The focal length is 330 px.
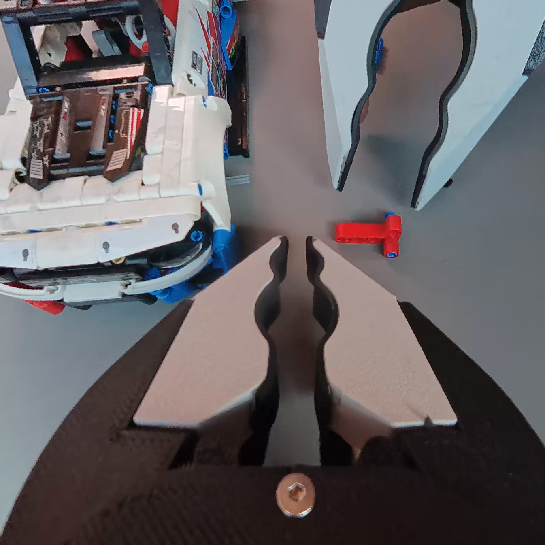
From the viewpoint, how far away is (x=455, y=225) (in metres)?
0.162

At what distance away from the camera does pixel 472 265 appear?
6.02 inches

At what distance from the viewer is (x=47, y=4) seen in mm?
155

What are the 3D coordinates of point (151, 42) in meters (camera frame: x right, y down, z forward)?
(-0.054, -0.106, 0.155)

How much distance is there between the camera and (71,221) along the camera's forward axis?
0.137 meters

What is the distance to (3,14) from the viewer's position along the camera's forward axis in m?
0.157

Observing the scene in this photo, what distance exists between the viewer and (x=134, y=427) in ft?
0.216

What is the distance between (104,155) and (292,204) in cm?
9.1

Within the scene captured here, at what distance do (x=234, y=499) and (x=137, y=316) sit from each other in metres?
0.134

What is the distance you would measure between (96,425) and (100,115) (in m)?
0.136

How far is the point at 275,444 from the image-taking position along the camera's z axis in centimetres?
13.9

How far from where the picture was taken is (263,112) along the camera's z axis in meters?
0.207

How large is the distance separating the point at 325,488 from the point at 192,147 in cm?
13.3

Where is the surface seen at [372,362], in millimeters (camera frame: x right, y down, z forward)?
(24, 21, 75)
